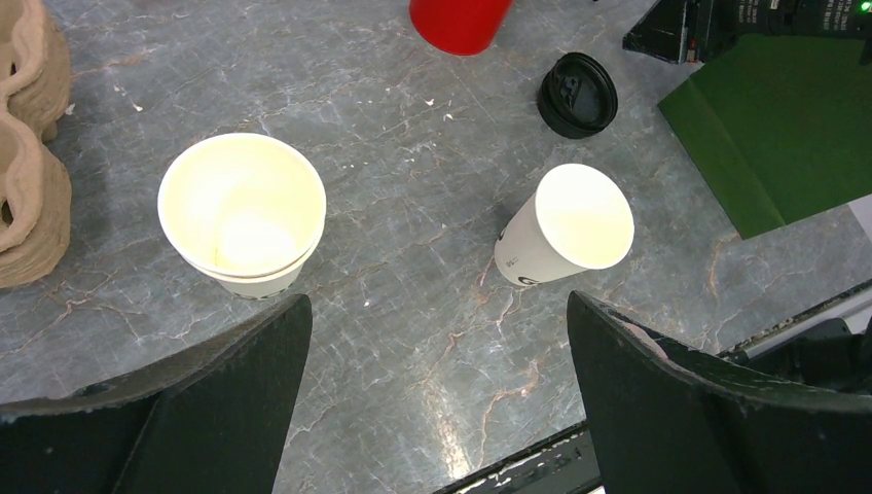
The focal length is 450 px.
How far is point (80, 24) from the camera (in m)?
0.384
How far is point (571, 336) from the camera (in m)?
0.144
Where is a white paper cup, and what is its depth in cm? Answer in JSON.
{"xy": [568, 234], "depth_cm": 34.3}
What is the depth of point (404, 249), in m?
0.409
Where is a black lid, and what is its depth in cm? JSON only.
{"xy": [576, 98], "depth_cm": 50.8}
